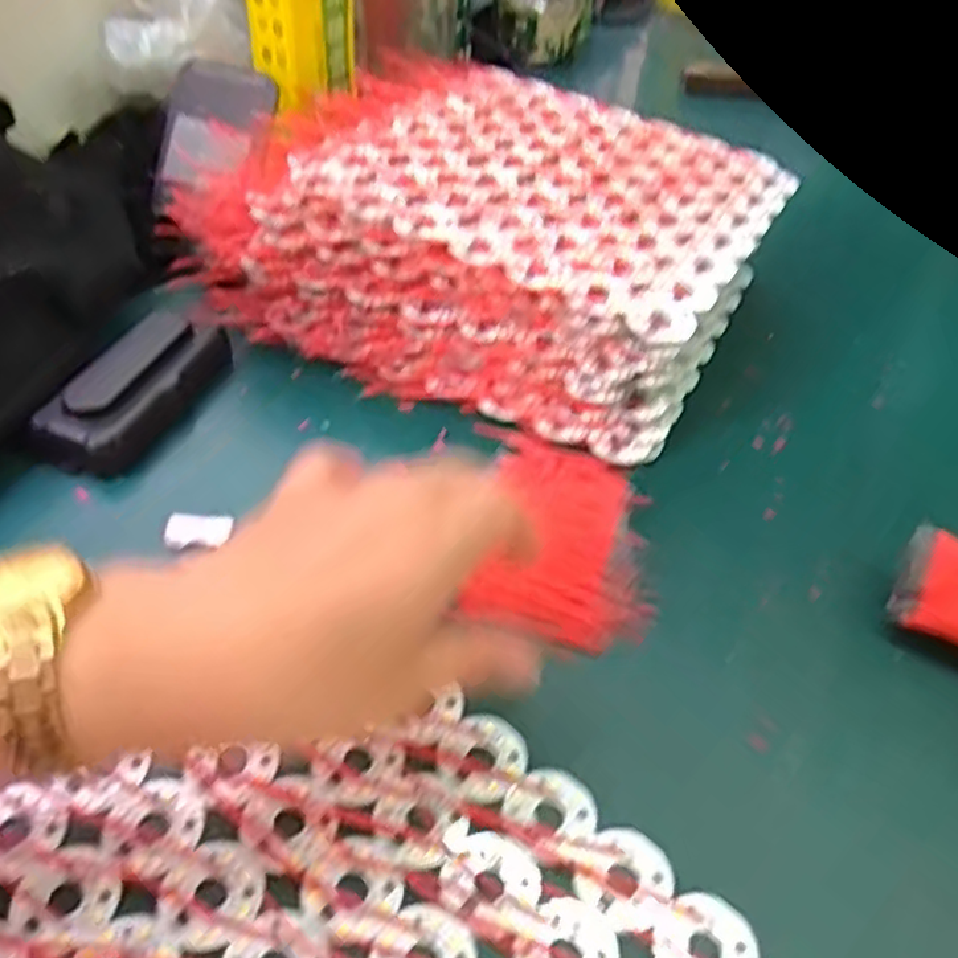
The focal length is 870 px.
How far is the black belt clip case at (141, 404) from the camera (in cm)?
42.2
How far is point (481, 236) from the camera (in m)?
0.46
